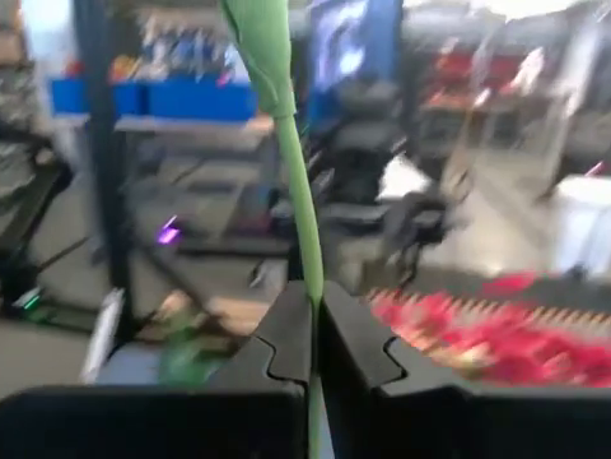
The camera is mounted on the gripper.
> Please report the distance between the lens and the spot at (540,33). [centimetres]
Estimated at 415.4 cm.
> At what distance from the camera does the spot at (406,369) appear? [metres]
The depth is 0.064 m.
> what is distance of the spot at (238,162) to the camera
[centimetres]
I'd estimate 285.9 cm.
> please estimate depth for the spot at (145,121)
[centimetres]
Maybe 212.2 cm.
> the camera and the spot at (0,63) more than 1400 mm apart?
Yes
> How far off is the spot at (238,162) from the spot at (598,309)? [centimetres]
Just about 242.0 cm.
